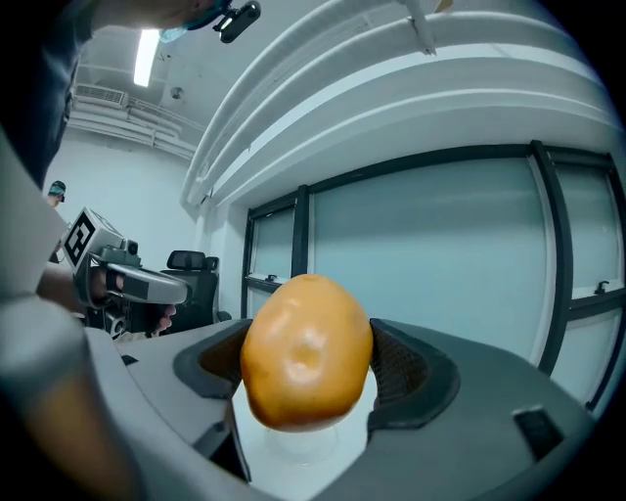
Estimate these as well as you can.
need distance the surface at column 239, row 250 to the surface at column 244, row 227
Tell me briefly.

~1.0 ft

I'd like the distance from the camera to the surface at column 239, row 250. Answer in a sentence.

It's about 5.7 ft away.

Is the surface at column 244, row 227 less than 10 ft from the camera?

yes

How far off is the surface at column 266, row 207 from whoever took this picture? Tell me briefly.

Depth: 5.3 ft.

